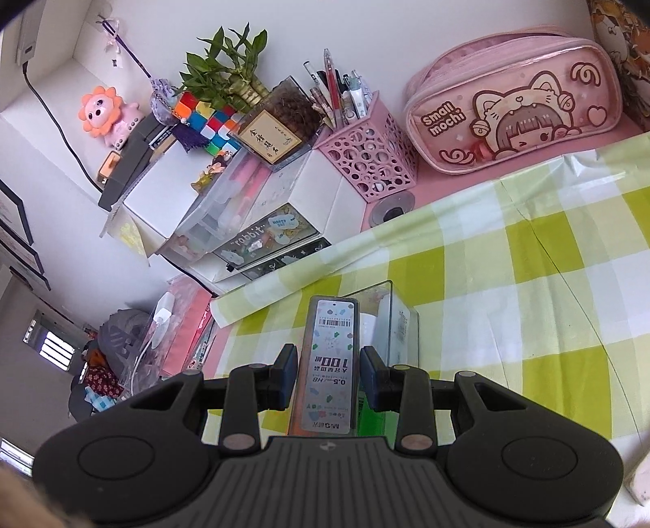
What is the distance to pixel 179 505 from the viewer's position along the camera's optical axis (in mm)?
36

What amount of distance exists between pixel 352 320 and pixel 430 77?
9.17 inches

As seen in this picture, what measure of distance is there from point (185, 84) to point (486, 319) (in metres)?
0.362

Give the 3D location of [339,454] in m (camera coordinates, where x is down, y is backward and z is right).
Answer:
(0.035, -0.054, 0.002)

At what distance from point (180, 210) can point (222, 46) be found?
19.9cm

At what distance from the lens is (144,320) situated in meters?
0.755

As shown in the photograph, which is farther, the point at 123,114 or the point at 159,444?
the point at 123,114

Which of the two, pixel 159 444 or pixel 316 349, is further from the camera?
pixel 316 349

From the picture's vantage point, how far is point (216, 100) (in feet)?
0.844

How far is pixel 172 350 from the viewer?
0.563 meters

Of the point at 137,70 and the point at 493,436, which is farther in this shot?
the point at 137,70

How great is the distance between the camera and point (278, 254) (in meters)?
0.332

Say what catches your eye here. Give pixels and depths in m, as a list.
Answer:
- lead case (327, 365): 0.136 m
- pink pen basket (367, 156): 0.312 m
- pink pencil case (512, 118): 0.196 m

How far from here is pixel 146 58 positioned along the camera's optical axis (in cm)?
27.0

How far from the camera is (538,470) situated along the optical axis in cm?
4.1

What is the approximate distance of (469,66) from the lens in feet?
0.593

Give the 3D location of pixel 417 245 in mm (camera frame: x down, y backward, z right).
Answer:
(-33, -262, 81)

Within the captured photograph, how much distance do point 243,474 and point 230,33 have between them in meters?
0.389
